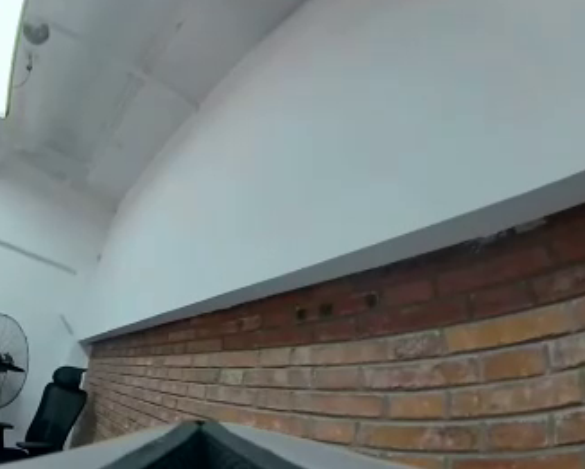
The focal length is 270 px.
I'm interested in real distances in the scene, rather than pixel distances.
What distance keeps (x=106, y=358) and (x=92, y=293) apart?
75.1 centimetres

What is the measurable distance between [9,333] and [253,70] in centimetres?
258.9

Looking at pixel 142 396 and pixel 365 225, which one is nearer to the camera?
pixel 365 225

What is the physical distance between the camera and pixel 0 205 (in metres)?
1.75

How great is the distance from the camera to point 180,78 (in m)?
1.79

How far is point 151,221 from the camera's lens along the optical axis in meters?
1.54

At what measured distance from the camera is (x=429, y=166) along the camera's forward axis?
538mm

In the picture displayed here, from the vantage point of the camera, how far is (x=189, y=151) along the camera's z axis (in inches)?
63.45

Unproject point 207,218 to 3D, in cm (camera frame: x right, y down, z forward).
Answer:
(-33.0, -7.1, 104.6)

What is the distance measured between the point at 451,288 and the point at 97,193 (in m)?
3.28

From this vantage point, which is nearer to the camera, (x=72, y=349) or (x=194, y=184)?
(x=194, y=184)

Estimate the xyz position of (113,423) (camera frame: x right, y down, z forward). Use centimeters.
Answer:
(-94.1, 104.9, 104.1)

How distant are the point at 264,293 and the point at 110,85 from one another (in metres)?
2.09

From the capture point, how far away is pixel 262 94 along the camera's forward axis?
1.22m

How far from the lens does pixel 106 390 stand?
4.199ft

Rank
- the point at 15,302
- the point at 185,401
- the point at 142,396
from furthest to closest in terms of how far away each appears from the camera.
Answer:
the point at 15,302, the point at 142,396, the point at 185,401

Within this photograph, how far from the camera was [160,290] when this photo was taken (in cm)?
104.1

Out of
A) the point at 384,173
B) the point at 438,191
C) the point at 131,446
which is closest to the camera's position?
the point at 131,446

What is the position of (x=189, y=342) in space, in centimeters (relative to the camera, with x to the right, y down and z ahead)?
(-40.1, 43.3, 97.6)

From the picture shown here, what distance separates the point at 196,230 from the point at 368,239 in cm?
73.4

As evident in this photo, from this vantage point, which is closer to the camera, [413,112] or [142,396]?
[413,112]

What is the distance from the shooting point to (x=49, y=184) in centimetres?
226.7

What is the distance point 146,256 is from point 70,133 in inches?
69.37
